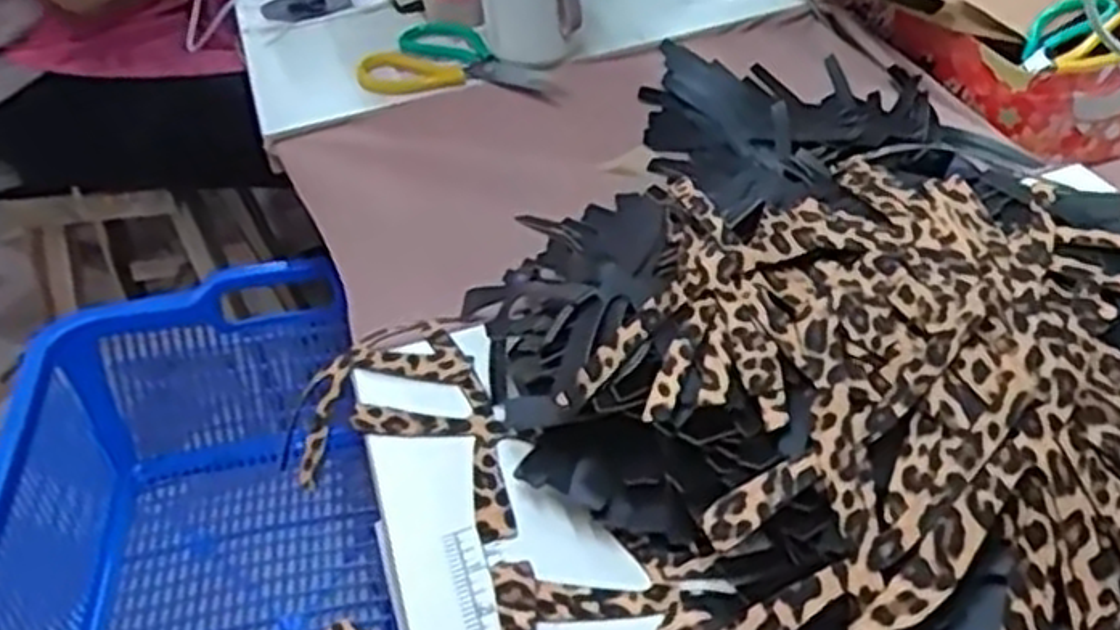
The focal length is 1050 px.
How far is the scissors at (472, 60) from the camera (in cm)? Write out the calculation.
Edge pixels: (357, 77), (557, 86)
Physical size parallel to the image plane: about 18.1 cm
Size in the image = sqrt((557 - 357)^2 + (86 - 77)^2) = 200 px
Distance = focal length * physical size / size in the image = 1050 * 18.1 / 200 = 95.0 cm
